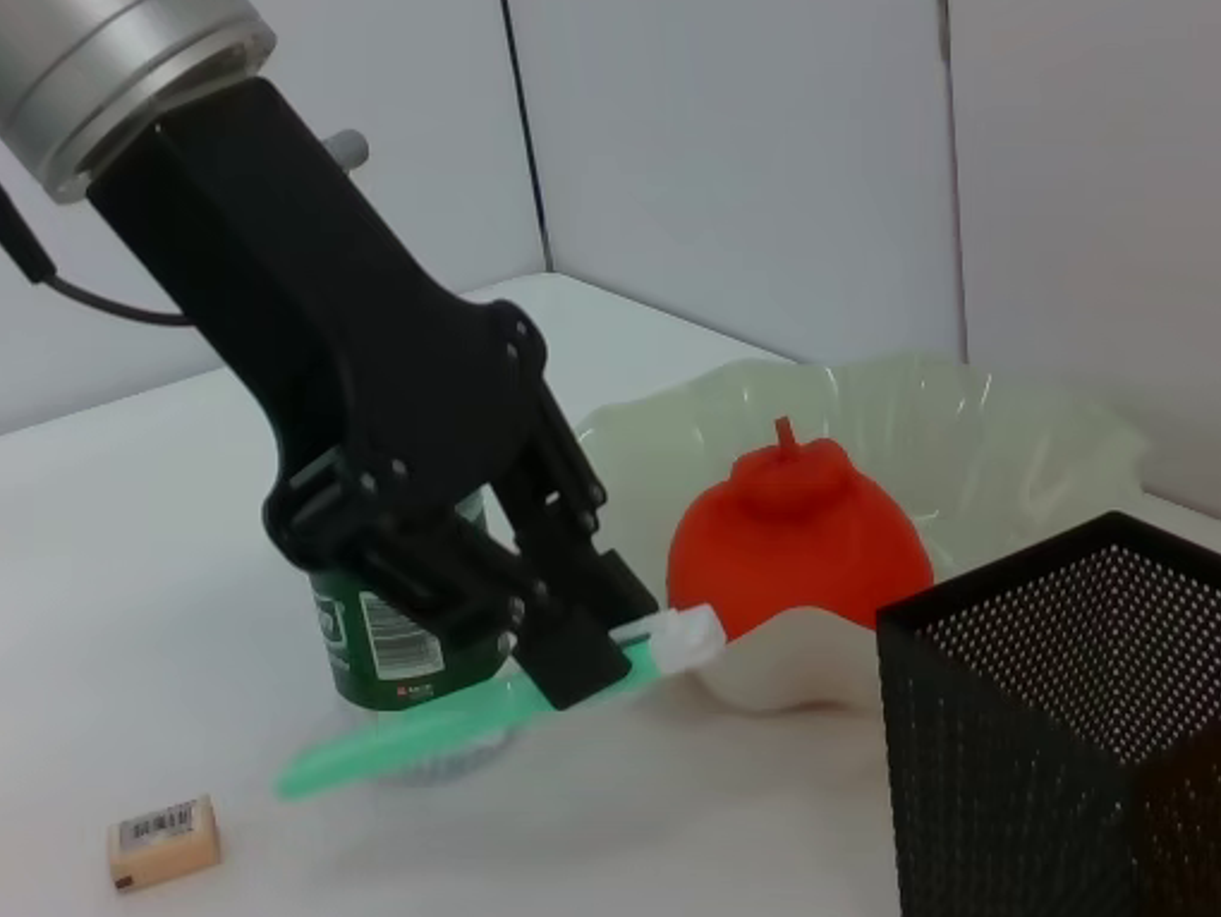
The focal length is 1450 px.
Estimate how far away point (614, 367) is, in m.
0.80
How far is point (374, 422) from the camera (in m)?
0.30
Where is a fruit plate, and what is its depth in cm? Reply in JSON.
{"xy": [997, 463], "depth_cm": 55.4}
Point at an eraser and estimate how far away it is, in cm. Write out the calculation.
Pixel: (161, 846)
Endpoints: (152, 812), (173, 878)
Span in the image = √((173 - 152)² + (878 - 812)²) = 69 px
Physical span ≈ 2.1 cm
Distance = focal length · physical span / span in the image = 1450 · 2.1 / 69 = 44.1 cm
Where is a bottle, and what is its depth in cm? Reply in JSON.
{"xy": [391, 666], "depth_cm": 45.4}
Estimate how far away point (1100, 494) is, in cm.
49.7
